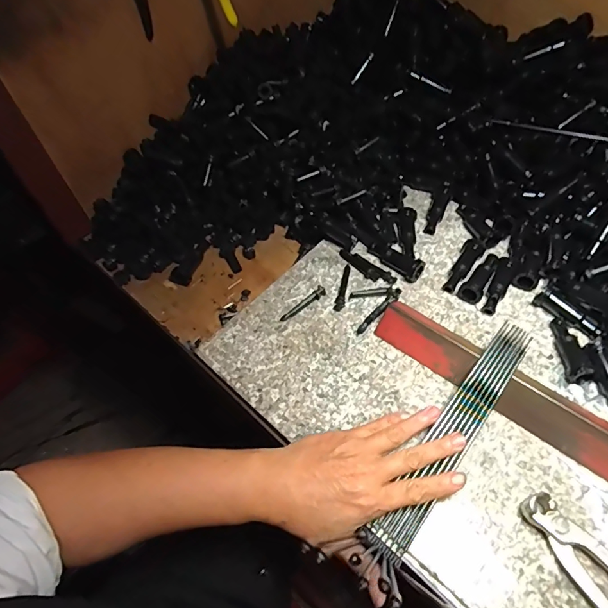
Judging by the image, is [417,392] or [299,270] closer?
[417,392]

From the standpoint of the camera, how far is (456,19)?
0.62m

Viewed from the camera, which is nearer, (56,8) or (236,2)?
(56,8)

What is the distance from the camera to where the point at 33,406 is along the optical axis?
1.30 m

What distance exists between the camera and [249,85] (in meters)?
0.55

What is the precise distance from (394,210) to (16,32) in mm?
412

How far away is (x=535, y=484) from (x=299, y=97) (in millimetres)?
482

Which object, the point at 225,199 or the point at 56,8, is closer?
the point at 56,8

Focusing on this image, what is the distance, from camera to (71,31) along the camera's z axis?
1.434 ft

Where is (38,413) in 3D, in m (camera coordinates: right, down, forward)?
(-0.782, 0.324, 1.312)

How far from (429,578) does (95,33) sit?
59.0cm

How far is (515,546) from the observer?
1.138 feet

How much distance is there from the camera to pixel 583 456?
1.232ft

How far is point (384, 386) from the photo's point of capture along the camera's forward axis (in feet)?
1.40

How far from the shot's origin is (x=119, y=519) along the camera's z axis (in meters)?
0.34

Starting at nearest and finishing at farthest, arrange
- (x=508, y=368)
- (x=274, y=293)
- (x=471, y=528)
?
(x=471, y=528), (x=508, y=368), (x=274, y=293)

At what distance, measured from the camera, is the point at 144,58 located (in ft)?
1.73

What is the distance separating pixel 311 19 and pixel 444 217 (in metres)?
0.38

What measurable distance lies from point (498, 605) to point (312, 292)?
1.041 ft

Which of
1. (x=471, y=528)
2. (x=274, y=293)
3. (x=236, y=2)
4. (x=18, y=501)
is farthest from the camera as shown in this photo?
(x=236, y=2)

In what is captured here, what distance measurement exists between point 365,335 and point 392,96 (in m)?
0.35

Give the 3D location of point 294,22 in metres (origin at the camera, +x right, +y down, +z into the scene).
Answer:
(-0.013, -0.407, 0.642)

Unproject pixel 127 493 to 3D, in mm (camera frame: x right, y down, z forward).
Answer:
(-135, 145, 340)
